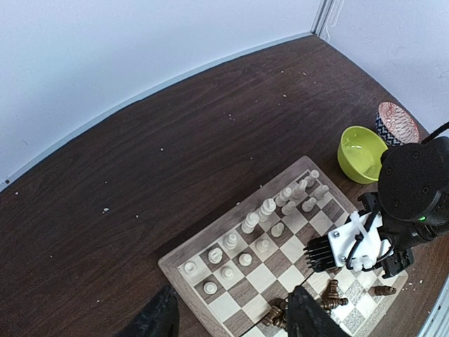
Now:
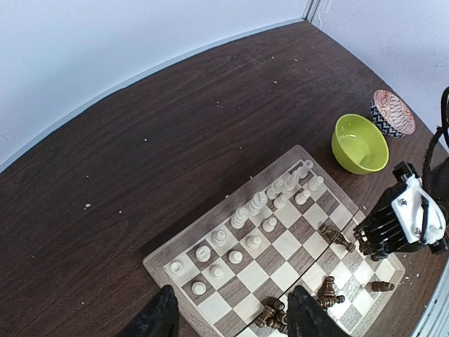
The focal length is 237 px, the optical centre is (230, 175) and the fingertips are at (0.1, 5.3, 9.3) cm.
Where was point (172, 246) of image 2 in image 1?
[186, 248]
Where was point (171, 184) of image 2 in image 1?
[186, 192]
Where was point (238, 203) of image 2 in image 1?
[248, 210]
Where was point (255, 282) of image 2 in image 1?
[263, 284]
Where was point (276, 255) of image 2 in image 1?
[283, 259]
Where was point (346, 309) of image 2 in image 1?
[349, 312]
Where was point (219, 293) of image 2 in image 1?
[229, 293]
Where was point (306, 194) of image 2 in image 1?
[312, 202]
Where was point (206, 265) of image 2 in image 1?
[218, 267]
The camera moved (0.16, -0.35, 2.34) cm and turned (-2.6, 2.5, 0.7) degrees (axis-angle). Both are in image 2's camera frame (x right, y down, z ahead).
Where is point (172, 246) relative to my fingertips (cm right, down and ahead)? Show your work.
In image 1: (186, 248)
Lens distortion: small
Corrected for the turn = (186, 248) rotated by (2.6, -2.5, -0.7) degrees = (177, 238)
Disparity in y = 238 − 246 = -8 px, too small to triangulate
Depth by eye ≈ 27.8 cm
Right of the camera ≈ -7.3 cm
Down from the camera ≈ 8.8 cm
From the fingertips = (right, down, depth) − fingertips = (-7.3, 8.8, 27.8) − (0.1, 5.3, 9.3) = (-7.4, 3.5, 18.5) cm
Between the fingers? no
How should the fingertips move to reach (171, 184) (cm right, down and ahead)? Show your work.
In image 1: (186, 192)
Lens distortion: small
Corrected for the turn = (186, 192) rotated by (2.6, -2.5, -0.7) degrees = (175, 182)
Disparity in x = 175 − 171 = 4 px, too small to triangulate
Depth by eye ≈ 33.7 cm
Right of the camera ≈ -8.6 cm
Down from the camera ≈ 1.4 cm
From the fingertips = (right, down, depth) − fingertips = (-8.6, 1.4, 33.7) − (0.1, 5.3, 9.3) = (-8.7, -3.9, 24.4) cm
Between the fingers? no
